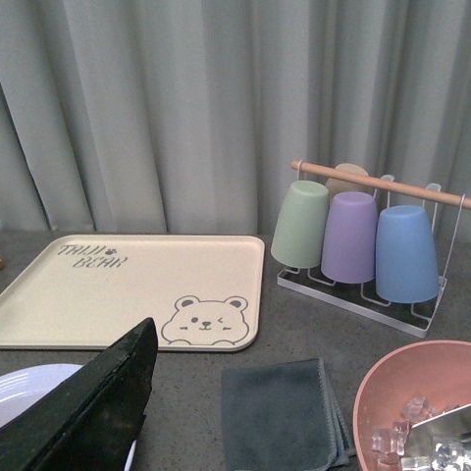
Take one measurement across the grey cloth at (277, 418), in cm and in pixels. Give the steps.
Physical size ≈ 12.2 cm
Edges: (222, 426), (340, 411)
Size in the image = √((340 - 222)² + (426 - 411)²) = 119 px
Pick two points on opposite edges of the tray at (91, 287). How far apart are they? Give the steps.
Physical size ≈ 38.5 cm
Edges: (3, 291), (259, 293)
Size in the image = √((259 - 3)² + (293 - 291)²) = 256 px
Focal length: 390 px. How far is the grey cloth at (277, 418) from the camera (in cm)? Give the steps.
Depth = focal length · physical size / size in the image = 390 · 12.2 / 119 = 40.0 cm
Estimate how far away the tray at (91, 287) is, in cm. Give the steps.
Depth = focal length · physical size / size in the image = 390 · 38.5 / 256 = 58.7 cm
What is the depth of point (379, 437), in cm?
34.5
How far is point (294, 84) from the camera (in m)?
0.618
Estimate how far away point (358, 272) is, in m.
0.510
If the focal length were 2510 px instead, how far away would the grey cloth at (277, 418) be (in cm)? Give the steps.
Depth = focal length · physical size / size in the image = 2510 · 12.2 / 119 = 257.3 cm
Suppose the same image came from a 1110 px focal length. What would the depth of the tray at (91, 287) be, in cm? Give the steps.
Depth = focal length · physical size / size in the image = 1110 · 38.5 / 256 = 166.9 cm
